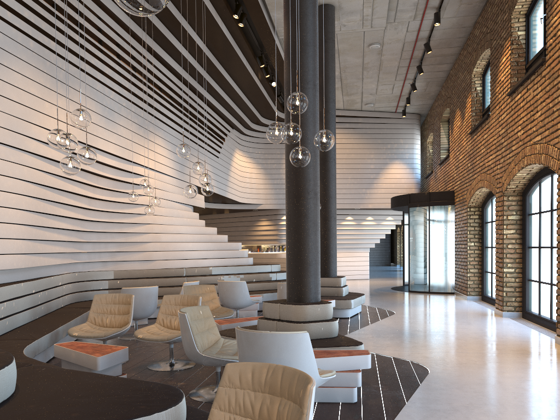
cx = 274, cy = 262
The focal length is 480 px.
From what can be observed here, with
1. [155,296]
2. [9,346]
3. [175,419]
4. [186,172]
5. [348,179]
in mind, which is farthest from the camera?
[348,179]

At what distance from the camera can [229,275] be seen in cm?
1030

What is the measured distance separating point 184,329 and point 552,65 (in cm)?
596

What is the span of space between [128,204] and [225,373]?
7389mm

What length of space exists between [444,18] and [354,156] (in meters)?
7.33

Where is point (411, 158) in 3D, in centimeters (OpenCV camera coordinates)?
(500, -377, 1758)

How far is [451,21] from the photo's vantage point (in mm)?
10390

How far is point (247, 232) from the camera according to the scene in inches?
744

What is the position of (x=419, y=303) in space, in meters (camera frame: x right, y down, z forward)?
(3.30, 0.94, 10.99)

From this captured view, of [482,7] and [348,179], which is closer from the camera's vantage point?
[482,7]

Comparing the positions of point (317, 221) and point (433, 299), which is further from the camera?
point (433, 299)

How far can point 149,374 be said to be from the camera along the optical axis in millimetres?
5024

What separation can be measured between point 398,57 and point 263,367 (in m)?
12.1

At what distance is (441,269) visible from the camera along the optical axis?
13.0 m

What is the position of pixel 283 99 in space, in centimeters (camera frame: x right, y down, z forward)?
(26, -495, 1465)

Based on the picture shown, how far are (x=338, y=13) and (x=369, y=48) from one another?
2351 mm

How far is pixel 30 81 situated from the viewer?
5965 mm

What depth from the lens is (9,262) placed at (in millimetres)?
5636

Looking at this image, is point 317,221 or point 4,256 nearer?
point 317,221

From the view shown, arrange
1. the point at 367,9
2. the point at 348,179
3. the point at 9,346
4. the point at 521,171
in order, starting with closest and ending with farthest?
the point at 9,346
the point at 521,171
the point at 367,9
the point at 348,179

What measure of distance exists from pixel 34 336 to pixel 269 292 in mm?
5493

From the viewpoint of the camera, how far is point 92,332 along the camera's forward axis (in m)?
5.53

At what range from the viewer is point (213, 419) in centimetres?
222
